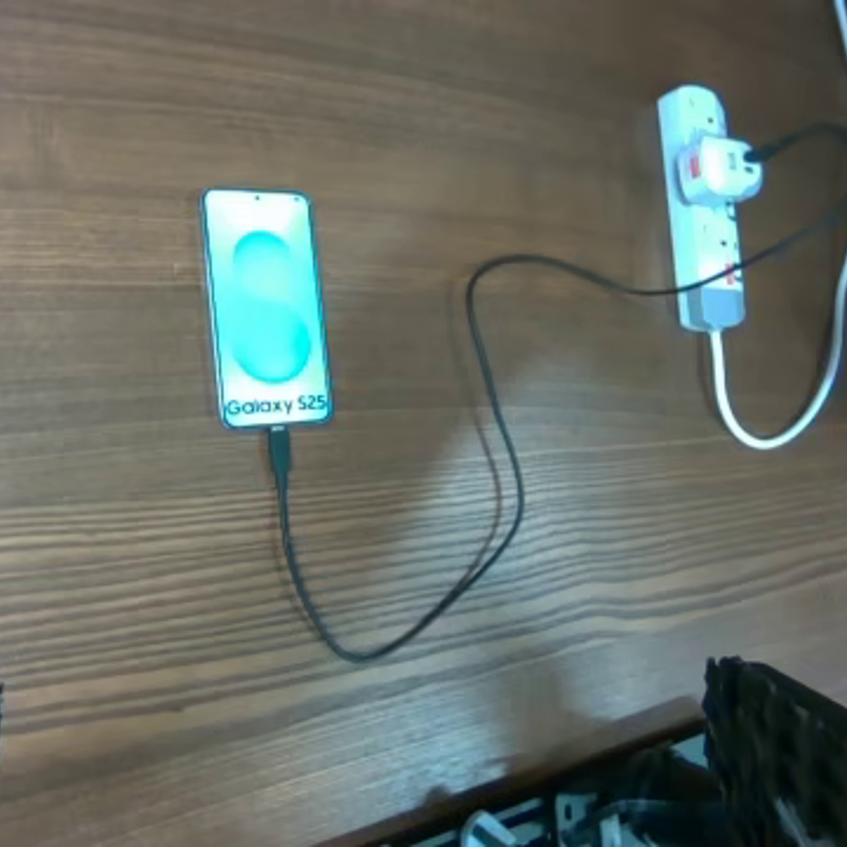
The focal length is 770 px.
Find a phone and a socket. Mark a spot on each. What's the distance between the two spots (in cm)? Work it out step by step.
Phone: pixel (257, 222), depth ≈ 46.8 cm
Socket: pixel (690, 116), depth ≈ 63.7 cm
Gap in the image plane ≈ 36.5 cm
Depth gap = 63.7 - 46.8 = 16.9 cm
Straight-line distance = √(gap in the image plane² + depth gap²) = √(36.5² + 16.9²) = 40.2 cm
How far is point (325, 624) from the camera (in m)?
0.474
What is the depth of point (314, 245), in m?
0.488
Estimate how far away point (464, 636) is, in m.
0.519
